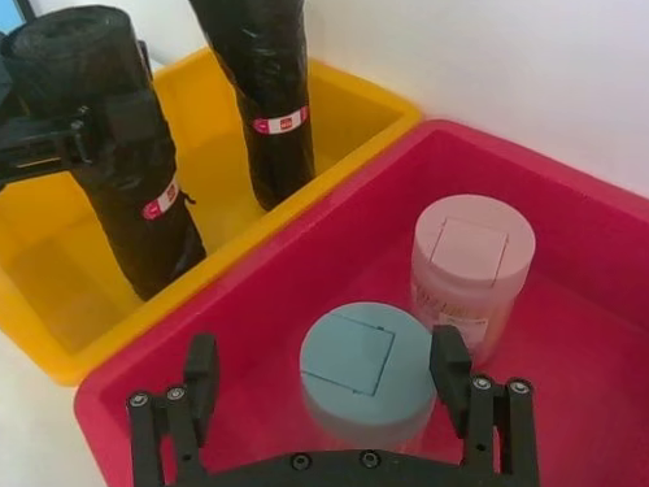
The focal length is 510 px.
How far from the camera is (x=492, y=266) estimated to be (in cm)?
20.7

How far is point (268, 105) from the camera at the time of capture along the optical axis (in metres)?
0.28

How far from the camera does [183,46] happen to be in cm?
46.4

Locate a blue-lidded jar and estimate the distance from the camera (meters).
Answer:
(367, 387), 0.174 meters

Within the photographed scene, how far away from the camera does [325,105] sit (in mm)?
351

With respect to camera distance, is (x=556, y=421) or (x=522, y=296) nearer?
(x=556, y=421)

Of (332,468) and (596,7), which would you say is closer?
(332,468)

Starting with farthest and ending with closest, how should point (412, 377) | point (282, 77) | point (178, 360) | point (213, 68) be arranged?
point (213, 68), point (282, 77), point (178, 360), point (412, 377)

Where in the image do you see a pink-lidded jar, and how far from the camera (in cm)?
[471,257], 21.1 cm

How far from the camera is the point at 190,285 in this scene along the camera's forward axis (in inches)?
8.76

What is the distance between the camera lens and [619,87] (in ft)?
0.76

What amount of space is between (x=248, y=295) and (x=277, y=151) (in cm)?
10.7

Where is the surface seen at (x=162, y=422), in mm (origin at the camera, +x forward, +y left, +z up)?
(142, 45, -50)

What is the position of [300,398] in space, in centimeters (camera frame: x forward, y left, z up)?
(25.6, 1.2, -7.7)

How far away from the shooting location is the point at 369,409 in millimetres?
169

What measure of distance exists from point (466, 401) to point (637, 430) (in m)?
0.14

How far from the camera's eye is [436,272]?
21.2 cm

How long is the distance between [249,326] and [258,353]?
0.97 inches

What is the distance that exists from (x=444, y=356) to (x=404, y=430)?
1.23 inches
